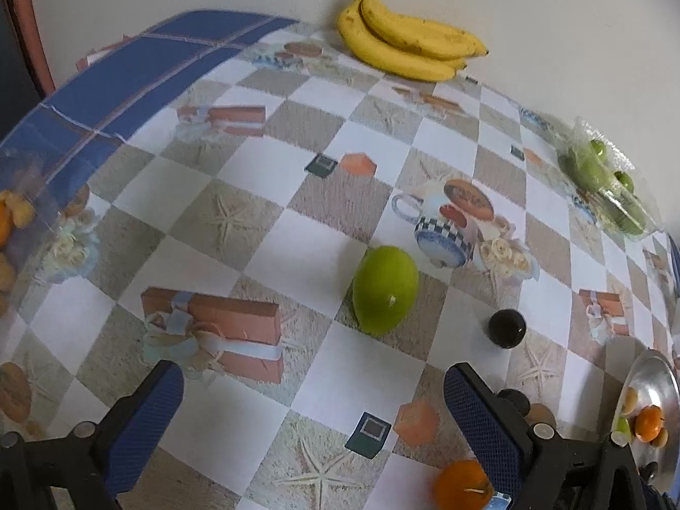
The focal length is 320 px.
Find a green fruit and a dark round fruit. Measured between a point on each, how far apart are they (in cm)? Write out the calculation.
Green fruit: at (386, 281), depth ≈ 17.5 cm
Dark round fruit: at (505, 327), depth ≈ 18.4 cm
Gap across the image ≈ 9.6 cm
Depth gap = 18.4 - 17.5 = 0.9 cm
Straight-line distance = sqrt(gap across the image^2 + depth gap^2) = sqrt(9.6^2 + 0.9^2) = 9.6 cm
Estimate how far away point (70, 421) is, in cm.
14.5
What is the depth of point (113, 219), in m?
0.214
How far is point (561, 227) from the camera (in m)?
0.256
